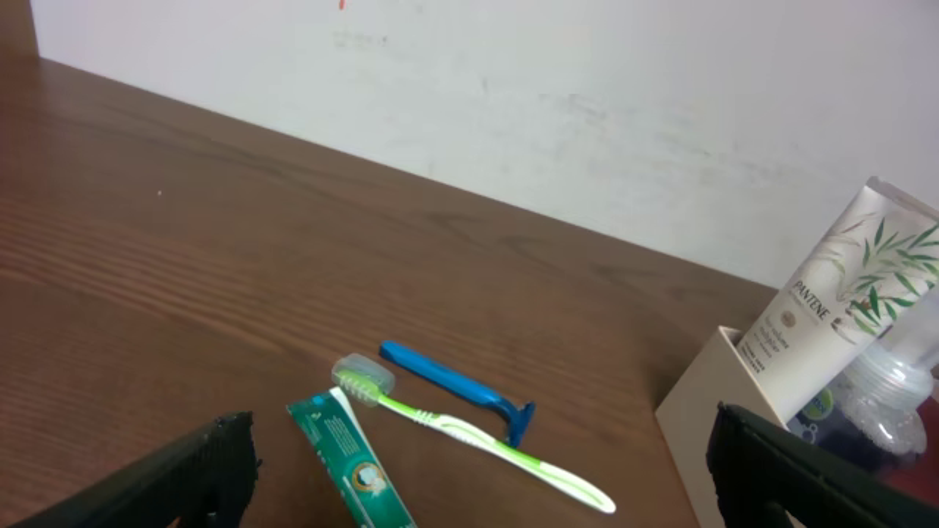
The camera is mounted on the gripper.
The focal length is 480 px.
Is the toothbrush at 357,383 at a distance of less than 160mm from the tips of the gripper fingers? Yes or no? No
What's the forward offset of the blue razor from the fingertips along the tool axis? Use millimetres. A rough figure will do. The blue razor: 197mm.
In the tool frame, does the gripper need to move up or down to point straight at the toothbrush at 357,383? The gripper should go down.
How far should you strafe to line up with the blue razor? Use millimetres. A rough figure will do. 50mm left, approximately.
